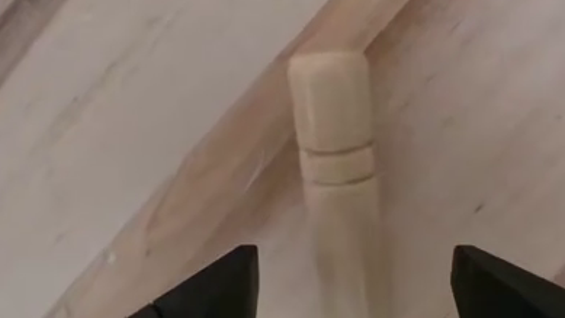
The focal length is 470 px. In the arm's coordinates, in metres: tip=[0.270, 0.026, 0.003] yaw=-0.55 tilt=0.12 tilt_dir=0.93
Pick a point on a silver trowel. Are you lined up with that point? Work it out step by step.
Silver trowel: at (336, 257)
Spot straight below the gripper: (359, 268)
Offset right in the image ≈ -0.005 m
Offset up in the image ≈ 0.003 m
Image right, in the arm's axes = (cos(yaw), sin(yaw)) = (cos(-0.55), sin(-0.55)) = (0.853, -0.523)
Image up, in the arm's axes = (-sin(yaw), cos(yaw)) = (0.523, 0.853)
Move = offset right · image right + offset up · image up = -0.005 · (0.853, -0.523) + 0.003 · (0.523, 0.853) = (-0.003, 0.005) m
New position = tip + move = (0.270, 0.026) + (-0.003, 0.005) = (0.267, 0.031) m
Distance to move = √((-0.003)² + 0.005²) = 0.006 m
Lined up (within 0.02 m)? 0.006 < 0.02, so yes
